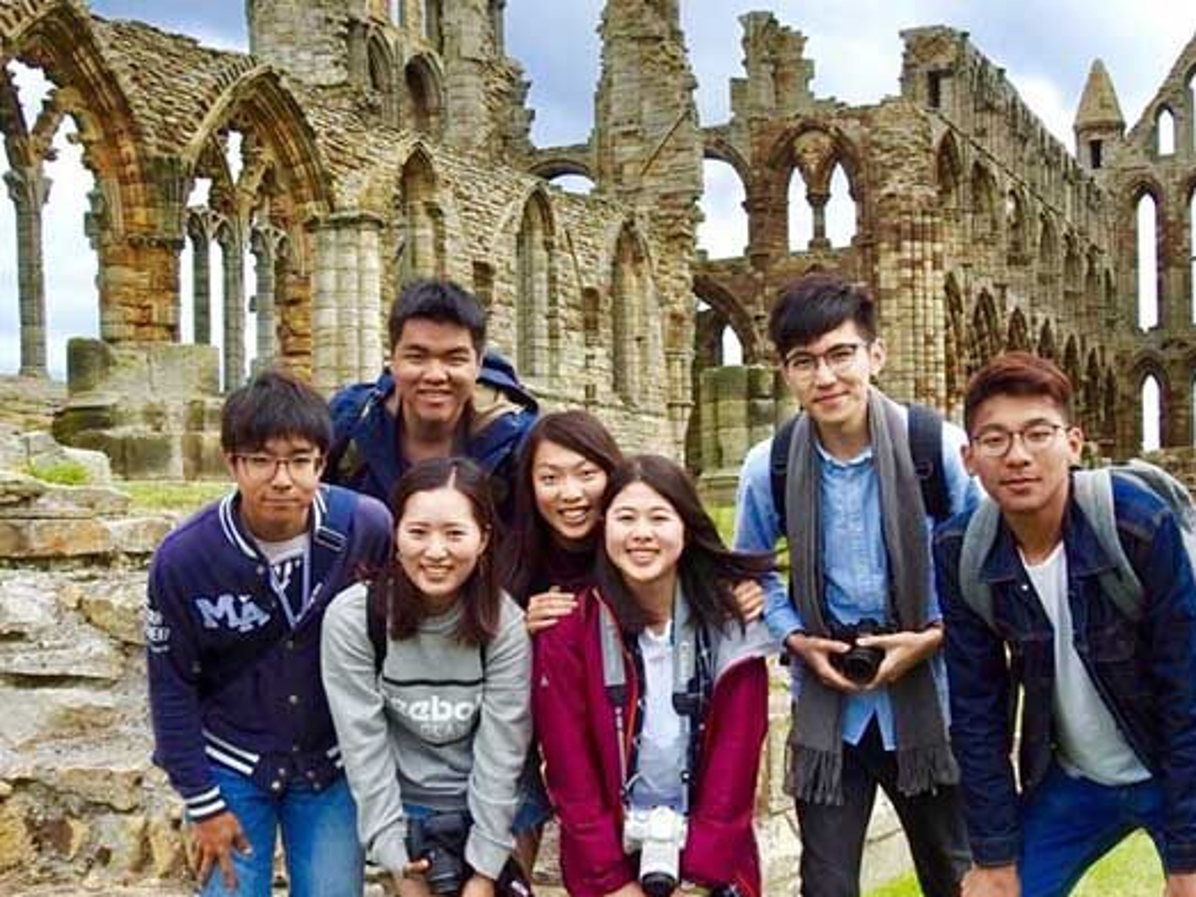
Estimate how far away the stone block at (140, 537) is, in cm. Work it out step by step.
Endpoints: (104, 523), (176, 520)
True size ≈ 25.1 cm
Size in the image = √((176 − 104)² + (523 − 520)²) = 72 px
Focal length ≈ 1720 px
Distance = focal length × true size ÷ size in the image = 1720 × 25.1 ÷ 72 = 599.6 cm
